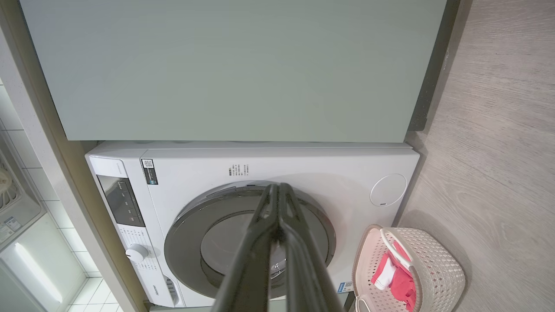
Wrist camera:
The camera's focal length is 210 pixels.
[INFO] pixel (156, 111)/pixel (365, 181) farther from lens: pixel (365, 181)
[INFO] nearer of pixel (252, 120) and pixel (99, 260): pixel (252, 120)
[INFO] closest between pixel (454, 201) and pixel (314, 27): pixel (314, 27)
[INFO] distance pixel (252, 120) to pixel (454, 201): 536 mm
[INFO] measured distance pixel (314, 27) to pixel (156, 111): 376 mm
